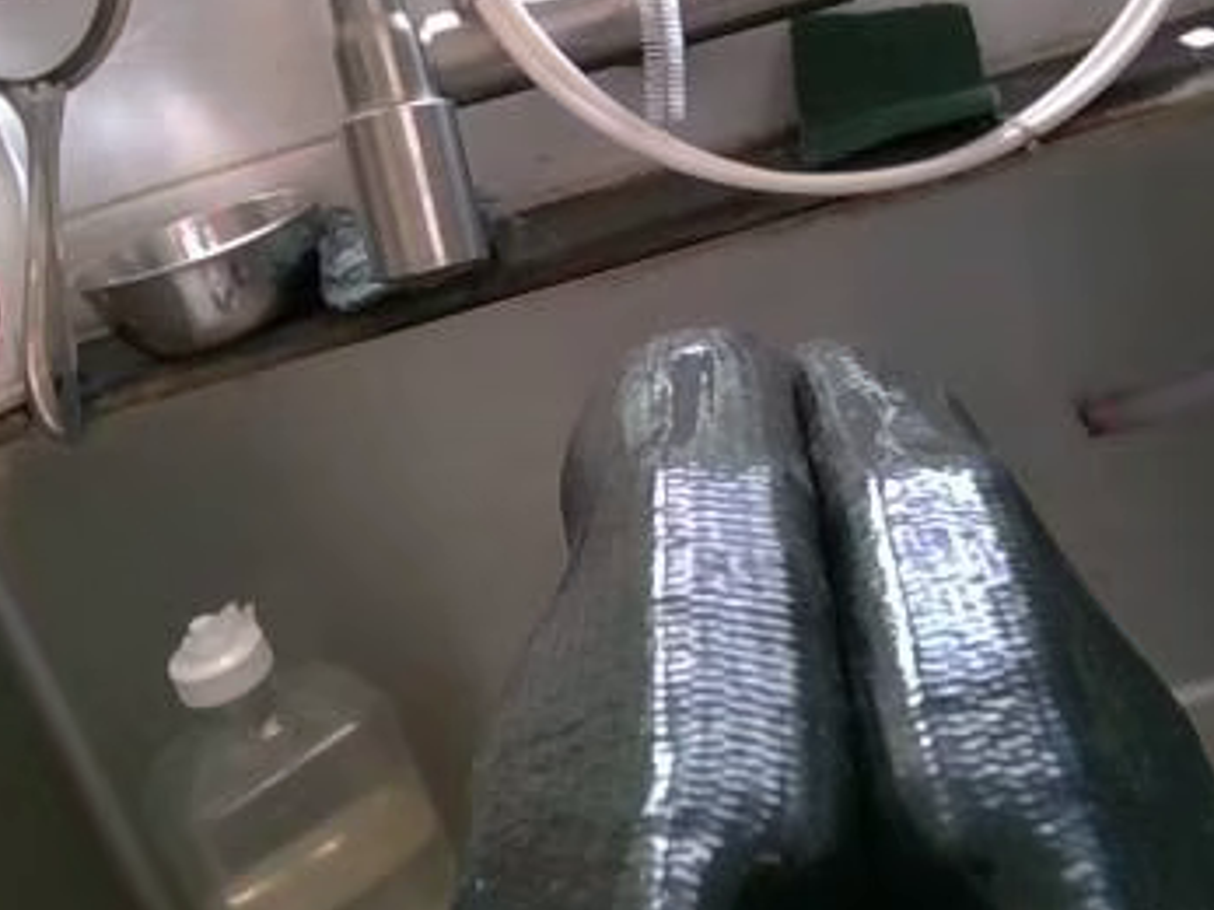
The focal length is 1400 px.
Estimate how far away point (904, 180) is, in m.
0.435
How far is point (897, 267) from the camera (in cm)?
46.2
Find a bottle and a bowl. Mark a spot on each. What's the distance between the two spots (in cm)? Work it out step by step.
Bottle: pixel (292, 796), depth ≈ 43.3 cm
Bowl: pixel (215, 278), depth ≈ 46.5 cm
Offset across the image ≈ 16.6 cm
Depth offset = 46.5 - 43.3 = 3.2 cm
Total distance = √(offset across the image² + depth offset²) = √(16.6² + 3.2²) = 16.9 cm
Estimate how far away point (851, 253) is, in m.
0.460
